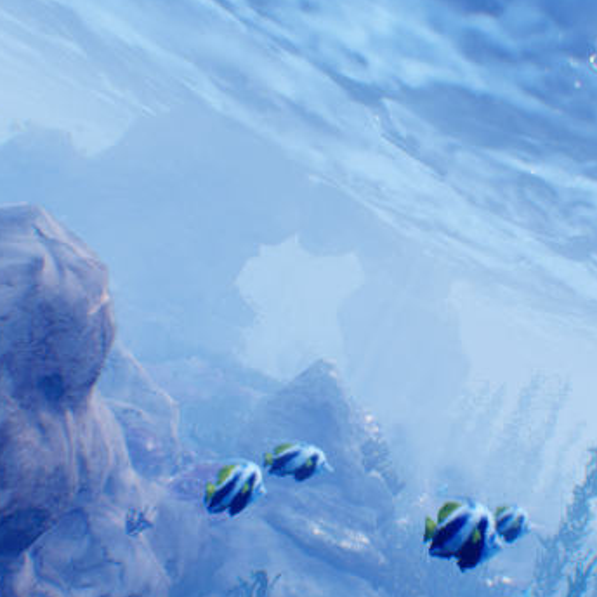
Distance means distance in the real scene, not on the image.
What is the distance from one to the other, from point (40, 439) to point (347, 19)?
1174 centimetres

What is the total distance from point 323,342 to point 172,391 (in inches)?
1778

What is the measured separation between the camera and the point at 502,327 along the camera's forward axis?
188 feet

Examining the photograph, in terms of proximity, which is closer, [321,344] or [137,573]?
[137,573]

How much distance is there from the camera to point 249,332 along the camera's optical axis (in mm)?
57391

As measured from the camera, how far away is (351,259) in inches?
2460

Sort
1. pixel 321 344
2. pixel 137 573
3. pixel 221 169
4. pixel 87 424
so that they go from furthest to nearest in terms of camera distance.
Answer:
pixel 321 344, pixel 221 169, pixel 137 573, pixel 87 424

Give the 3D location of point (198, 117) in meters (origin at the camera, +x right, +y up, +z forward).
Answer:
(-4.76, 9.19, 30.26)

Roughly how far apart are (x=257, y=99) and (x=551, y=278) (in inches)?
664

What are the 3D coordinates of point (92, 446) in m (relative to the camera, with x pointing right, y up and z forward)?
(-2.72, -2.06, 8.11)

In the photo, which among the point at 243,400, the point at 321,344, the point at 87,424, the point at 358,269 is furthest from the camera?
the point at 358,269

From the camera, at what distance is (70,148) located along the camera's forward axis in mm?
28207

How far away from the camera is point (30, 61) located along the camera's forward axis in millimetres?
39876

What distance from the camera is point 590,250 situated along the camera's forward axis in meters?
20.5

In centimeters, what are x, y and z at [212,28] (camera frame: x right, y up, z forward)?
(-250, 848, 1876)

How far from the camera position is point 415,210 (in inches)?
1102

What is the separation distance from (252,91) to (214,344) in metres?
14.7

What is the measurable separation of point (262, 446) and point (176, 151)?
736 inches

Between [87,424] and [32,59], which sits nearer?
[87,424]

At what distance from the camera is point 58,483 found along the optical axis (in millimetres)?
6680

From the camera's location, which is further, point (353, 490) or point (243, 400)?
point (243, 400)

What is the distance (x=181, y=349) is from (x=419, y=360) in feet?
61.9

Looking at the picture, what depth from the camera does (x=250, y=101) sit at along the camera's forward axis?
24198 millimetres
